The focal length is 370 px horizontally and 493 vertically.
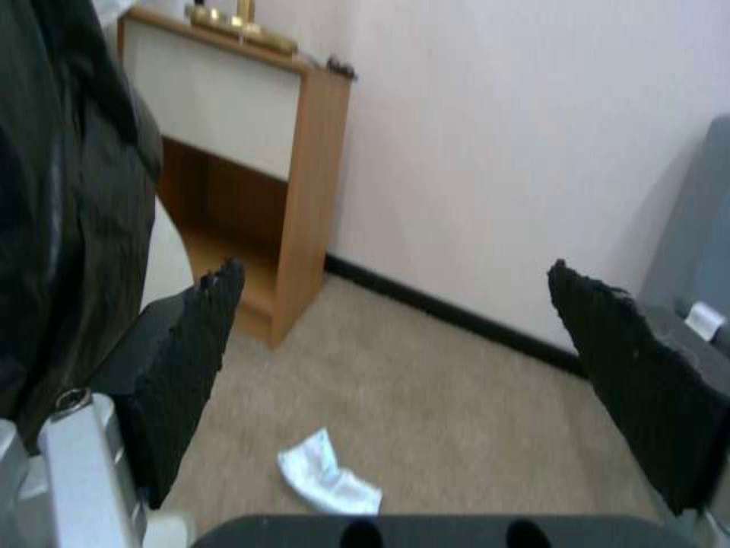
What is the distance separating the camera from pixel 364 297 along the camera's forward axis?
1.04m

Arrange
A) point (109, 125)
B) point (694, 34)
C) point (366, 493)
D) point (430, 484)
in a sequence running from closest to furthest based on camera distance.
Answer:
point (109, 125)
point (366, 493)
point (430, 484)
point (694, 34)

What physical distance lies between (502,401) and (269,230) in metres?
0.68

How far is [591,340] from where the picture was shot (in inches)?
4.06

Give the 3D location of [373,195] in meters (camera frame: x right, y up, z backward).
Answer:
(0.021, 0.166, -1.027)

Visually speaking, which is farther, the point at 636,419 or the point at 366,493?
the point at 366,493

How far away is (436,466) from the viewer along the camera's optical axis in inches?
25.20

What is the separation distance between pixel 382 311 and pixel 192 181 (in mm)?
569

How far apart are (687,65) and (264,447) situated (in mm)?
1038

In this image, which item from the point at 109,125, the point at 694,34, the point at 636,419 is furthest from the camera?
the point at 694,34

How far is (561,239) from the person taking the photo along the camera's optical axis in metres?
0.94

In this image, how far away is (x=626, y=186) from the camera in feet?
2.88

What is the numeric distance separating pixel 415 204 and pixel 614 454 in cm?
62.2

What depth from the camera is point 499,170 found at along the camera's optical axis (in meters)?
0.94

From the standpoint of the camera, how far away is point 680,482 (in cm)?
7.8

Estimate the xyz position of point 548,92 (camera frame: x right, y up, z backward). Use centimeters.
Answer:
(43.1, 32.5, -87.1)

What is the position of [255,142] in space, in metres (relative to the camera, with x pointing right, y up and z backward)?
(-0.203, 0.184, -0.683)

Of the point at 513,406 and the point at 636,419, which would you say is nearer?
the point at 636,419

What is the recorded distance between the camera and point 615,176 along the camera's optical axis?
87.9 centimetres

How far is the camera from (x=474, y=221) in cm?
97.8

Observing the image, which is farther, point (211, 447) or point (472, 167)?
point (472, 167)

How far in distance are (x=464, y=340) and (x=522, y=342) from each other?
168 millimetres

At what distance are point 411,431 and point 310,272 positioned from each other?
0.38 metres
